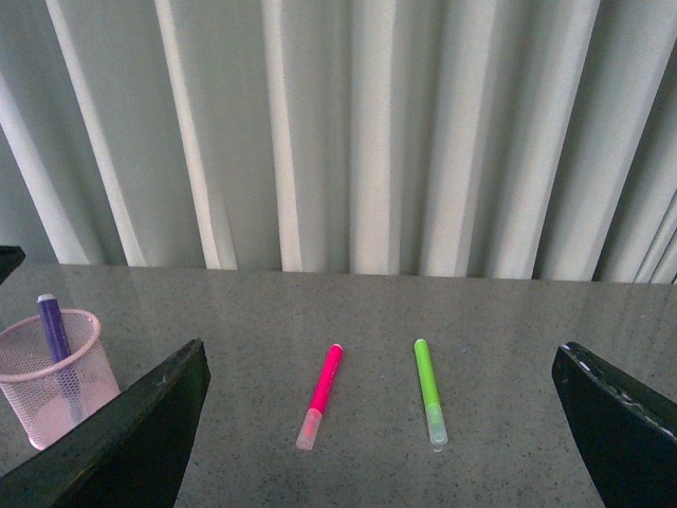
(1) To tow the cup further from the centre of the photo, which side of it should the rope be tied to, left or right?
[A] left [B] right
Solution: [A] left
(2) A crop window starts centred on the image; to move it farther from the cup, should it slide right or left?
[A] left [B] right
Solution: [B] right
